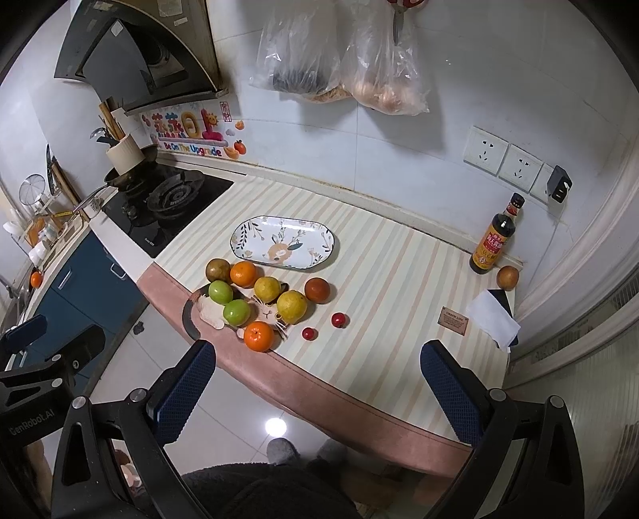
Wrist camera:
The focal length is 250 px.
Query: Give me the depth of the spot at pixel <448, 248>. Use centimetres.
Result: The depth is 61.8 centimetres.
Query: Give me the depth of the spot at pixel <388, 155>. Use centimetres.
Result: The depth is 54.5 centimetres.
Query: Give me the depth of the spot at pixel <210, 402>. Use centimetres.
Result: The depth is 109.6 centimetres.
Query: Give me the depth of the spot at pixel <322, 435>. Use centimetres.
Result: The depth is 100.3 centimetres.
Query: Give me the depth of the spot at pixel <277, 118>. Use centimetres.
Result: The depth is 61.1 centimetres.
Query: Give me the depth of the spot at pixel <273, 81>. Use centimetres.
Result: The depth is 39.2 centimetres.
